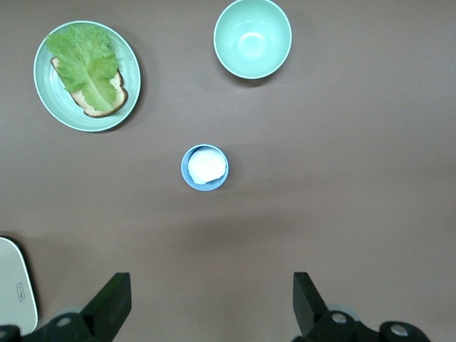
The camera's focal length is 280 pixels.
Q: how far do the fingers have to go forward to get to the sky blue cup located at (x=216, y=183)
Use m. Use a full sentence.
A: Along the tool axis, the sky blue cup located at (x=216, y=183) sits beyond the tool tip by 0.359 m.
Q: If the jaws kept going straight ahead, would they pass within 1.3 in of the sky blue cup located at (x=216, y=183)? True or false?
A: True.
